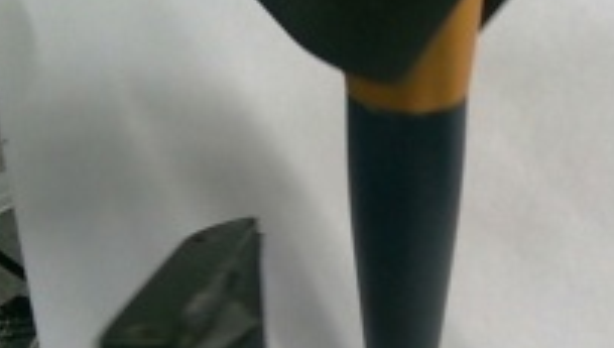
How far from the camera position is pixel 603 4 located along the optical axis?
0.243 metres

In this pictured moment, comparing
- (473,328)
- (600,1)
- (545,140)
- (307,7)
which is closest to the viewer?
(307,7)

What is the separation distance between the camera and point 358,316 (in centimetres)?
19.3

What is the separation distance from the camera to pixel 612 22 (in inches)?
9.28

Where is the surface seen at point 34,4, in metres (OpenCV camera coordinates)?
(-0.129, -0.080, 0.347)

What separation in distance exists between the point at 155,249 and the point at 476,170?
0.112m

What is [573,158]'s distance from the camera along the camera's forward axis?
0.205 m

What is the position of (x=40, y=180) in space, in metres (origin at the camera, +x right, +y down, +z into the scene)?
(-0.101, 0.003, 0.271)

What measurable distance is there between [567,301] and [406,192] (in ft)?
0.365

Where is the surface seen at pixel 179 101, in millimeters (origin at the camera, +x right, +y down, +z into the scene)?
(-49, -28, 276)

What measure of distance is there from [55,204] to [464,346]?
0.536 feet

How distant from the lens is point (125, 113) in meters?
0.281

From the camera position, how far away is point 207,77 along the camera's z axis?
0.918ft

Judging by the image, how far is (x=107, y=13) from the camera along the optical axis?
12.86 inches

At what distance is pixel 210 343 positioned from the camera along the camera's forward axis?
7.7cm

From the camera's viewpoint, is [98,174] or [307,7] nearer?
[307,7]

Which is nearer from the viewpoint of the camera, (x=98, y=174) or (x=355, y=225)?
(x=355, y=225)

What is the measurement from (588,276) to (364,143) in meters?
0.122

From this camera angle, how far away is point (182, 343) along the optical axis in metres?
0.072

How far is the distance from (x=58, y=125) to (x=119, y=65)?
37mm

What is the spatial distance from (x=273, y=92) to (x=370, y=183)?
0.178 meters

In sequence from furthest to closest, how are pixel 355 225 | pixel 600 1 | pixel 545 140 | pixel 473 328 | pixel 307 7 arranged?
pixel 600 1 > pixel 545 140 > pixel 473 328 > pixel 355 225 > pixel 307 7
